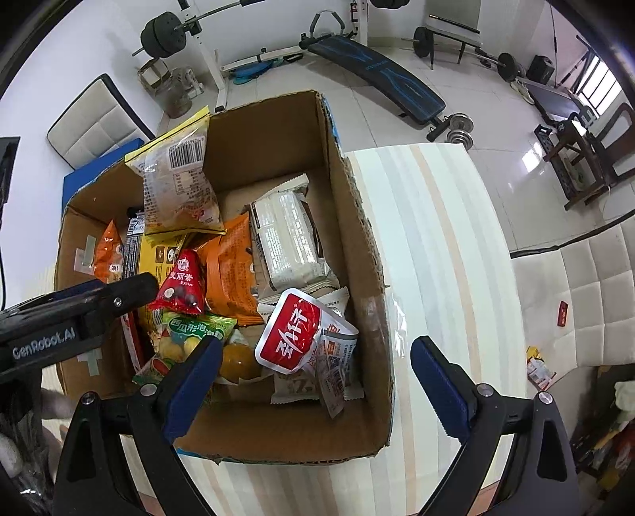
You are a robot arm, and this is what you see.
- In this image, which is closer: the spot at pixel (444,292) or the spot at pixel (190,292)? Reply in plain English.
- From the camera's viewpoint, the closer of the spot at pixel (444,292) and the spot at pixel (190,292) is the spot at pixel (190,292).
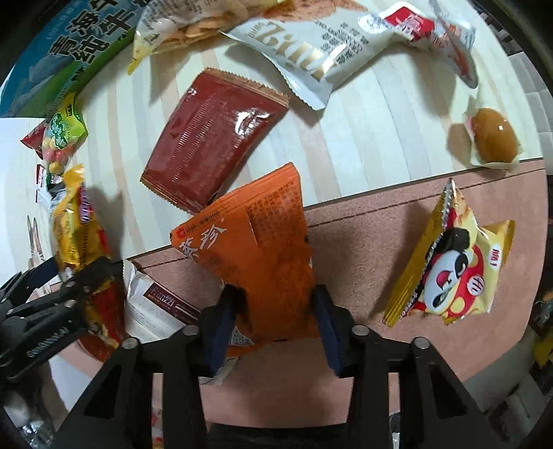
- In this image, which is closer: the spot at pixel (130,133) or the spot at pixel (421,382)? Reply in plain English.
- From the camera's viewpoint, the closer of the spot at pixel (130,133) and the spot at pixel (421,382) is the spot at pixel (421,382).
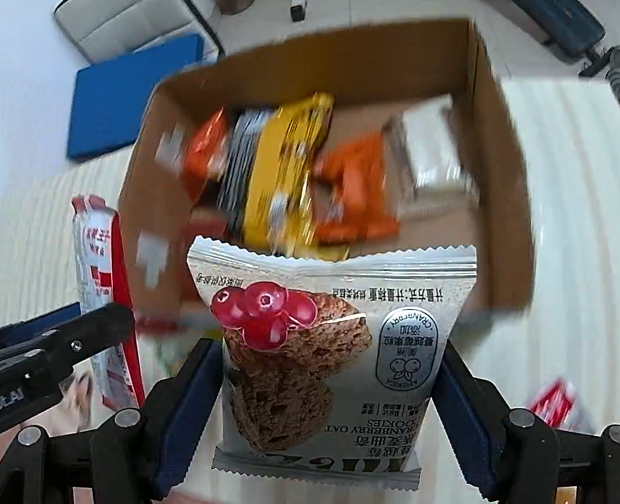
- In this image, which is closer: the spot at pixel (67,232) or the spot at pixel (503,18)? Reply in plain English.
- From the camera's viewpoint, the closer of the spot at pixel (67,232) and the spot at pixel (503,18) is the spot at pixel (67,232).
